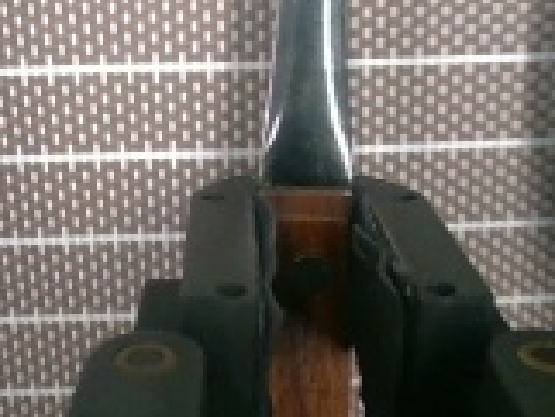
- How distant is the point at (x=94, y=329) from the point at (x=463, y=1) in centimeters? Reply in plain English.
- approx 7.5 centimeters
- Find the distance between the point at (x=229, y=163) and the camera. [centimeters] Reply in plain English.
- Roughly 11.3 centimeters from the viewpoint.
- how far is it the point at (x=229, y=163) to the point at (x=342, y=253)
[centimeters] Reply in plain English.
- ~3.1 centimeters
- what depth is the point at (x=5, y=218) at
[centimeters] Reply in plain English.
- That's 11.2 centimeters.
